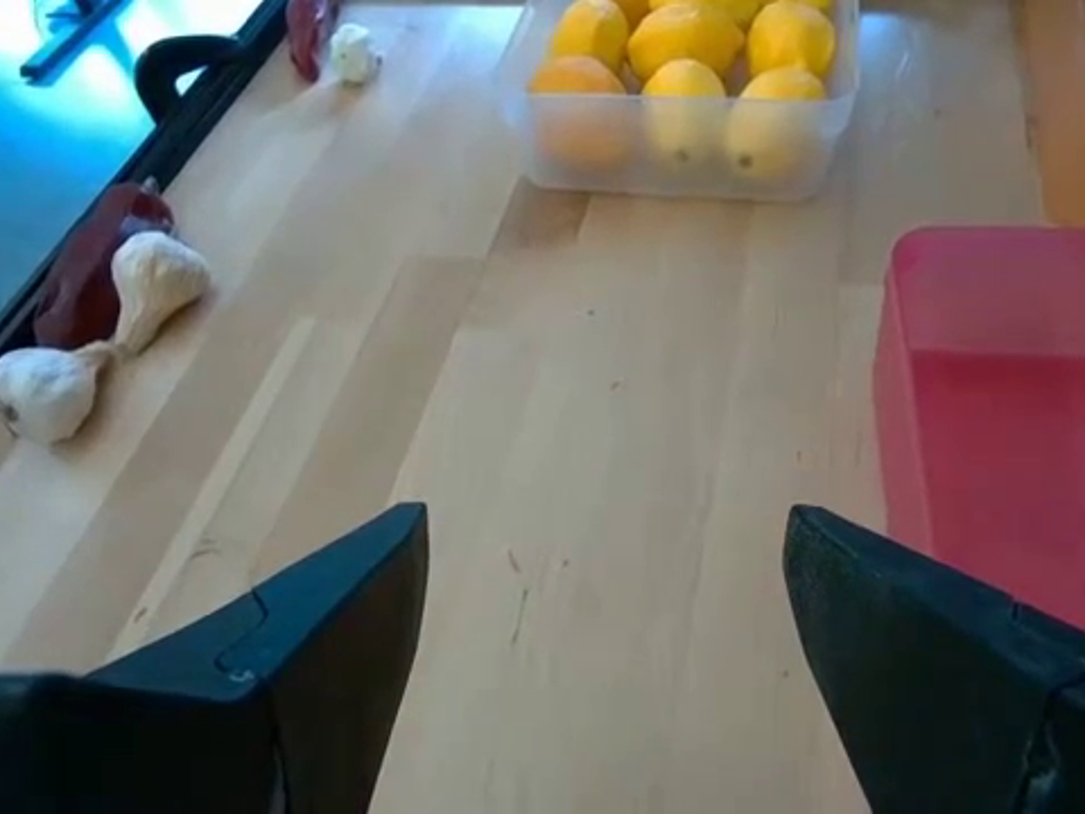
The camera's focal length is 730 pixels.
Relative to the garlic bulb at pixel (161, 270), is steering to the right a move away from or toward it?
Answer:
away from
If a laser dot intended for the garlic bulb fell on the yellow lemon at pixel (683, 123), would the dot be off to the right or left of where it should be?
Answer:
right
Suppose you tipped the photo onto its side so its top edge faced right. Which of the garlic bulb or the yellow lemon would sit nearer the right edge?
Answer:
the yellow lemon
